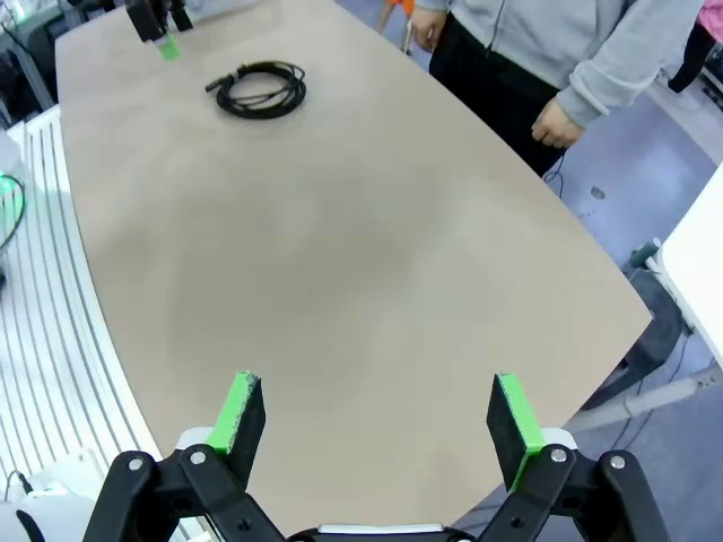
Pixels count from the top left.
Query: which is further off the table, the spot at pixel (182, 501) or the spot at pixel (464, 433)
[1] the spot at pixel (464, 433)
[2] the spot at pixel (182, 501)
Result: 2
